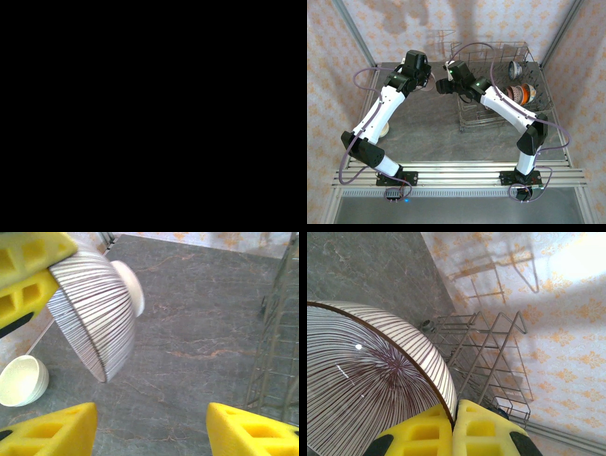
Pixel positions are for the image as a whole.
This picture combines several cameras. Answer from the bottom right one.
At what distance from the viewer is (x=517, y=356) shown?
58.1cm

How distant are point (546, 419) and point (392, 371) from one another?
0.775 metres

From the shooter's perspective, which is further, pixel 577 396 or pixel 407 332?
pixel 577 396

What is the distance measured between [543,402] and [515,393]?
0.103 metres

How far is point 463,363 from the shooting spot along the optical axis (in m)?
0.619

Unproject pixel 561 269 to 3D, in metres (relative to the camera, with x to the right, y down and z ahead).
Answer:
(0.211, -0.148, 0.359)

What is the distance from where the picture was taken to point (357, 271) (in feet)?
1.142

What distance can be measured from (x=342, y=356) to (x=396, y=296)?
318 millimetres

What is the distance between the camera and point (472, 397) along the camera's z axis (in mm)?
666

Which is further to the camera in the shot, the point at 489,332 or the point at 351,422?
the point at 489,332

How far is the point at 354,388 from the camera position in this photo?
13.4cm

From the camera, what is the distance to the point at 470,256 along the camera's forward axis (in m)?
0.439

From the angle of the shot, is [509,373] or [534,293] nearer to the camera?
[534,293]

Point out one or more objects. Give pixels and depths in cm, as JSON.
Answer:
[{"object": "striped bowl", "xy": [363, 372], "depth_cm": 13.5}]

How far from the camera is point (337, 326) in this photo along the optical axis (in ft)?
0.354

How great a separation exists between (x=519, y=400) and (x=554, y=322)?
413 mm

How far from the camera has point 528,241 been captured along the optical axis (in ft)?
1.166

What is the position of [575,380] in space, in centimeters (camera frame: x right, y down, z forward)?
(35.0, 10.4, 52.4)
